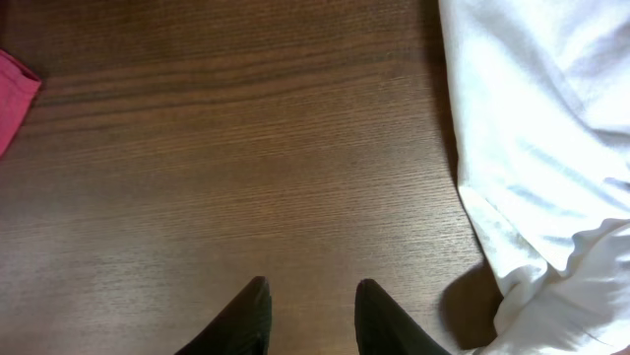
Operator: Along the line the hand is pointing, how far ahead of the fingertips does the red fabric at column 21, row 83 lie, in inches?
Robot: 5.6 in forward.
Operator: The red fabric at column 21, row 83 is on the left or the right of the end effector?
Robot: Going by the photo, left.
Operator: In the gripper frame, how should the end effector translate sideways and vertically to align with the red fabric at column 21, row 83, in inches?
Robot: The gripper should go 7.6 in left and 1.6 in up.
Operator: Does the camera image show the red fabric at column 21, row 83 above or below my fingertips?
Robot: In the camera image, the red fabric at column 21, row 83 is above the fingertips.
